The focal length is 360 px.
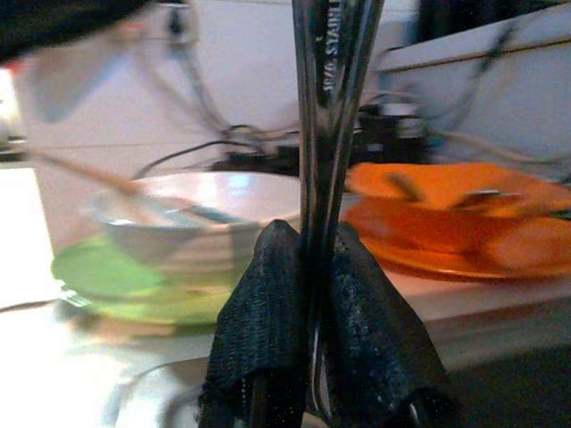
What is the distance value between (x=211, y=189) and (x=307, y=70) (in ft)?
0.83

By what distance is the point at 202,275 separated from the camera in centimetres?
21.9

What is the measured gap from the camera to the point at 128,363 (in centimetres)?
19.6

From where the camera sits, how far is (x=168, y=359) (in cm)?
19.6

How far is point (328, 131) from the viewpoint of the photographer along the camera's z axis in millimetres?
70

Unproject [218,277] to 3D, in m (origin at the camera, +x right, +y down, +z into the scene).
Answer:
(-0.041, 0.042, 0.222)

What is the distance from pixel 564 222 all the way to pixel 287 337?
1.002ft

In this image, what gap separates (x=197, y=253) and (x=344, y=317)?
149 millimetres

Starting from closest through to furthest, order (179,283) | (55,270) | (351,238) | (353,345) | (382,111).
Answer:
(353,345) → (351,238) → (179,283) → (55,270) → (382,111)

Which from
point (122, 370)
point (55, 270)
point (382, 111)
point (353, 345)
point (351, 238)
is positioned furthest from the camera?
point (382, 111)

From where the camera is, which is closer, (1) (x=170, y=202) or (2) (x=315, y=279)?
(2) (x=315, y=279)

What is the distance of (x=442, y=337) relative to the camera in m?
0.21

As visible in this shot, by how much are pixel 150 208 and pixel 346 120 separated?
24.6cm

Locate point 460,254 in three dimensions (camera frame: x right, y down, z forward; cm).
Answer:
(15.2, 3.9, 30.6)

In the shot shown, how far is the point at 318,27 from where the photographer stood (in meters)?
0.07

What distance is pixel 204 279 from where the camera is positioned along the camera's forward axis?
0.734ft

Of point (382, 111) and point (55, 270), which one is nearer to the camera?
point (55, 270)

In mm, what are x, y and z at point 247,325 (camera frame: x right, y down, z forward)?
(-6, 20, 61)

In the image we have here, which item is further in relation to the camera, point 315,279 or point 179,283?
point 179,283

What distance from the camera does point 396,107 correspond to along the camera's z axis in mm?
637

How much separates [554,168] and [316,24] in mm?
478

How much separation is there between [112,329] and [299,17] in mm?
222

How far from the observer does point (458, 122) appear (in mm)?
578
